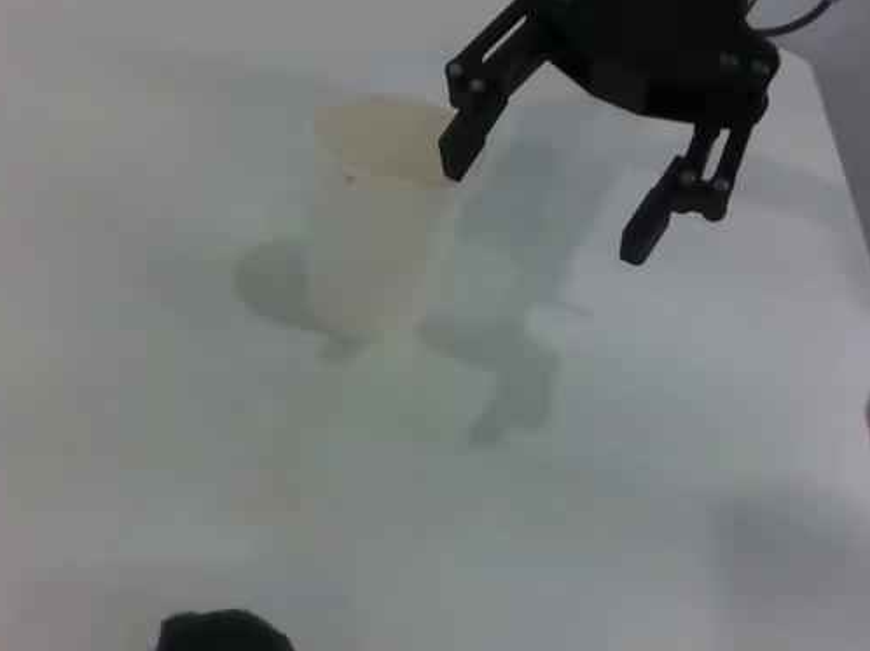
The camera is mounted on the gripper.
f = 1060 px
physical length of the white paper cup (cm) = 9.7
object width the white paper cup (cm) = 5.8
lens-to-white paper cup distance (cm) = 39.0
